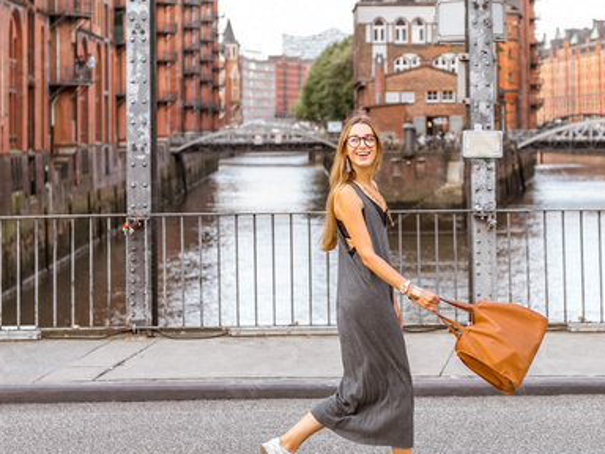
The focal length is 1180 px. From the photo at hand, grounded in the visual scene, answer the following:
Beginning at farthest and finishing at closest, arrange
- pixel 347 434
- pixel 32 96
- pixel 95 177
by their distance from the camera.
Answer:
pixel 95 177 > pixel 32 96 > pixel 347 434

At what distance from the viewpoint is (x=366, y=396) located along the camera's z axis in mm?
5531

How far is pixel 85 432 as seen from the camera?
764 centimetres

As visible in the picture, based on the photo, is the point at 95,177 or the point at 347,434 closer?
the point at 347,434

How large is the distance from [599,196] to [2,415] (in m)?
64.4

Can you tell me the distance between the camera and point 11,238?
38961mm

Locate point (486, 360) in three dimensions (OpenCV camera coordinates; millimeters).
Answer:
(849, 612, 5455)

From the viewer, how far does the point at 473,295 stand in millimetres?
10773

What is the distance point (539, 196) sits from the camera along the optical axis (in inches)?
2924

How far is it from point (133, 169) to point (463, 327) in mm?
6088

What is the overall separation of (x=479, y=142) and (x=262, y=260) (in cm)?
2455

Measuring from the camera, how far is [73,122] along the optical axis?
197ft

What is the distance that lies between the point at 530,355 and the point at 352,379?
2.74ft

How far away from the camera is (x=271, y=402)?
28.0 feet

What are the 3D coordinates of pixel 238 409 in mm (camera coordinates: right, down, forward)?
(-441, 1266, 8334)

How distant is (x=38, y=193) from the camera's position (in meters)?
51.5

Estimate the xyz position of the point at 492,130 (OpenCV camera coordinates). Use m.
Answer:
(1.74, -0.89, 10.71)

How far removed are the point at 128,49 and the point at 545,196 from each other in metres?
64.5

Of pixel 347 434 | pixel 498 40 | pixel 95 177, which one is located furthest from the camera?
pixel 95 177

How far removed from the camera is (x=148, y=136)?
36.2 feet

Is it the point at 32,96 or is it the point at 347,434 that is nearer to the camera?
the point at 347,434

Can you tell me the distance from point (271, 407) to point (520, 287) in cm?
2032

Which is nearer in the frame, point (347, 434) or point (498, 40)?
point (347, 434)
